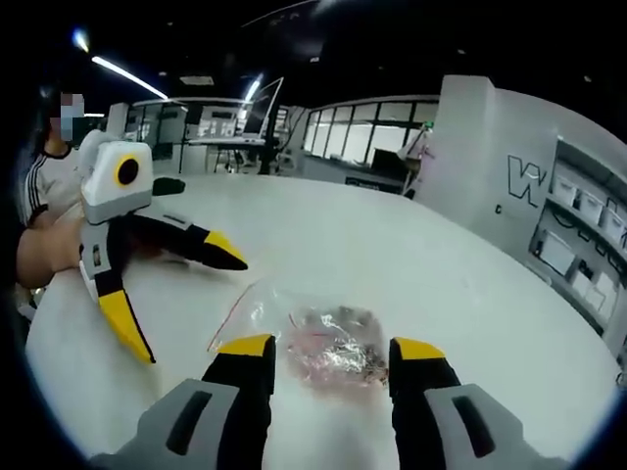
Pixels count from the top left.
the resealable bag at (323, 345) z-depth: 0.14 metres
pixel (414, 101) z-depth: 2.90 metres
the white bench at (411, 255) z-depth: 0.37 metres
